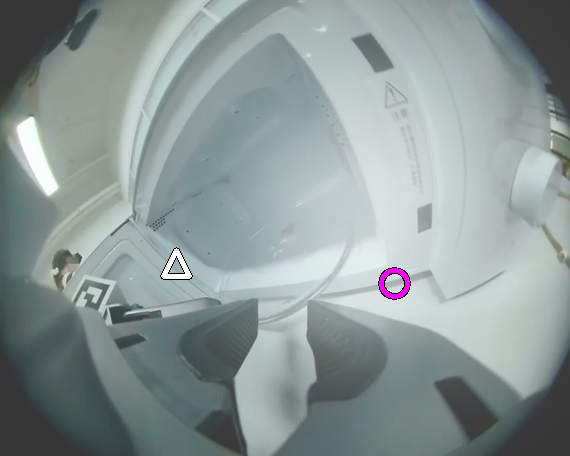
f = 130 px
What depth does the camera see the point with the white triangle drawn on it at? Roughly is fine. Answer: 8 inches
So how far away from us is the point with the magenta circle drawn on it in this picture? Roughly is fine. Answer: 5 inches
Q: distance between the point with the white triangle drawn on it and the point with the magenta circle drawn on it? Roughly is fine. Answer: 13 inches
